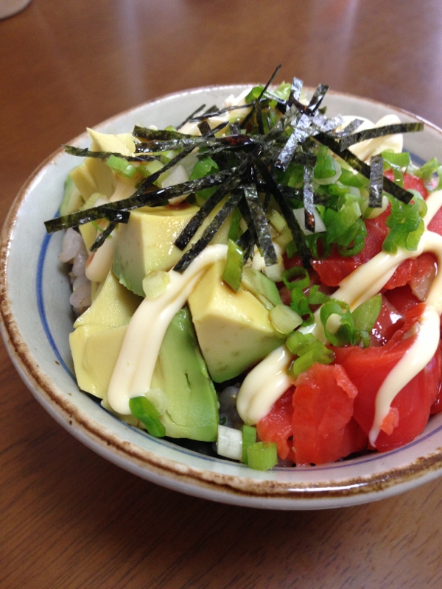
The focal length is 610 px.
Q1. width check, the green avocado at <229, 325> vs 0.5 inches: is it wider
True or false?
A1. True.

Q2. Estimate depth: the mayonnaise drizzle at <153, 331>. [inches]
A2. 6.1 inches.

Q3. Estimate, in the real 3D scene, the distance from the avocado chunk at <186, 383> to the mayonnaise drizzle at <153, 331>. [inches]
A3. 0.7 inches.

